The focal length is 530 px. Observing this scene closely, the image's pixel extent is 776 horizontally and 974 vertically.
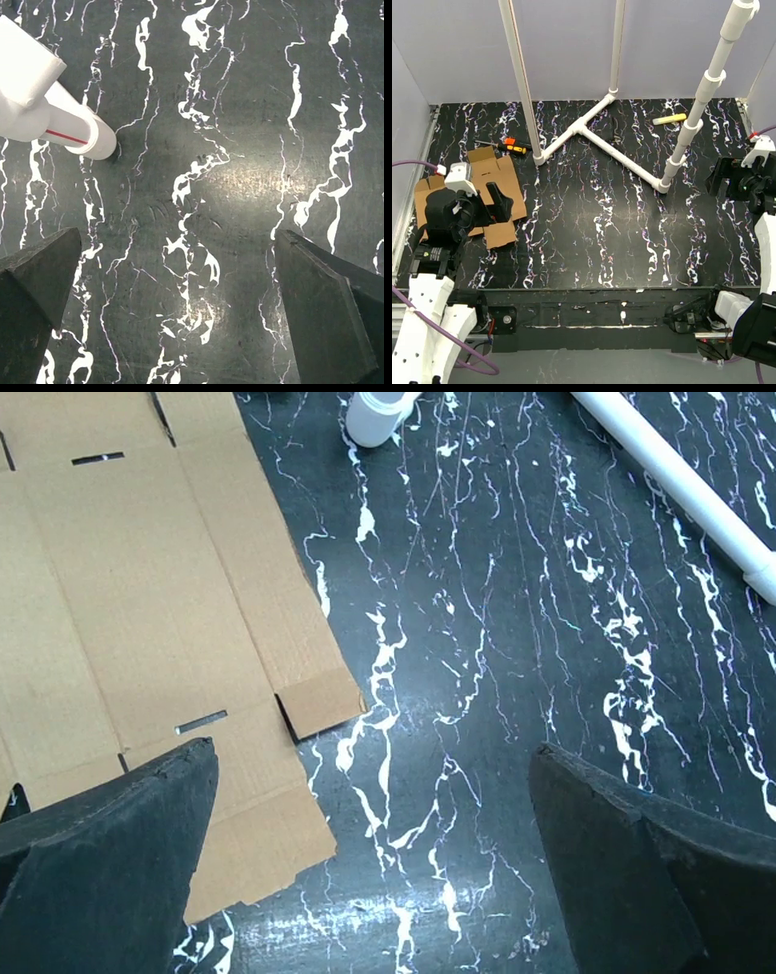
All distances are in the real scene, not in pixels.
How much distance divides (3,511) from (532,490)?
14.53 inches

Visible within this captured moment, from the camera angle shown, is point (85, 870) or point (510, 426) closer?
point (85, 870)

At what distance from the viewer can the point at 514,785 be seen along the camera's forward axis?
36.2cm

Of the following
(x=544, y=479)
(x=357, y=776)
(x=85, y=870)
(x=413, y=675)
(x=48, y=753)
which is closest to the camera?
(x=85, y=870)

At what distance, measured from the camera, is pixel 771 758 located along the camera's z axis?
452 millimetres

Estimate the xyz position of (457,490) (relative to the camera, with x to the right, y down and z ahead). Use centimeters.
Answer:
(5.3, -14.7, 40.4)

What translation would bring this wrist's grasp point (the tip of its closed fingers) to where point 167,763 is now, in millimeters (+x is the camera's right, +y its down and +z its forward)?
(-45, -1, -32)

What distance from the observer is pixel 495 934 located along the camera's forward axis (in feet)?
1.093

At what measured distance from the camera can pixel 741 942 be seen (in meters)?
0.063

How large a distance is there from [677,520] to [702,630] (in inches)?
4.17

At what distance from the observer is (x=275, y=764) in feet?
1.017

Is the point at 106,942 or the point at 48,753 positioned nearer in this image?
the point at 106,942

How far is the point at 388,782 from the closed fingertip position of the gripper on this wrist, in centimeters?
18.8

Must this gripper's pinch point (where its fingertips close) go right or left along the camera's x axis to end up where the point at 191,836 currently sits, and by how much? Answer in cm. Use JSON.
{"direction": "left", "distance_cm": 4.4}

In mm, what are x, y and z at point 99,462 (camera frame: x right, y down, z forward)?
(-177, -136, 317)

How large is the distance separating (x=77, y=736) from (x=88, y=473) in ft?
0.527

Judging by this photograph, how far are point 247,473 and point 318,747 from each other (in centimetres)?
18.8

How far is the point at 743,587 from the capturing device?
49.0 centimetres

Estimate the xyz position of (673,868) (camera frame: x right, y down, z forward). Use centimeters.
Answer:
(4.2, 2.7, 7.7)

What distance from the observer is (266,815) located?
0.986ft

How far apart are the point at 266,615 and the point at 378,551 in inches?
3.73

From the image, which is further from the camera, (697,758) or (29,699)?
(697,758)

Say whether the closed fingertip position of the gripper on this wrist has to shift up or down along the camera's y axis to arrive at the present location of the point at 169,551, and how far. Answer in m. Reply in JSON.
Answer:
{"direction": "up", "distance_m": 0.100}

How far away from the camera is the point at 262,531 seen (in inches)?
13.46

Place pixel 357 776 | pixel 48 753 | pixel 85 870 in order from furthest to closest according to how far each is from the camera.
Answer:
pixel 357 776, pixel 48 753, pixel 85 870

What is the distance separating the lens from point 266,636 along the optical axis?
32.6cm

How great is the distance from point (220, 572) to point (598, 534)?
1.015 feet
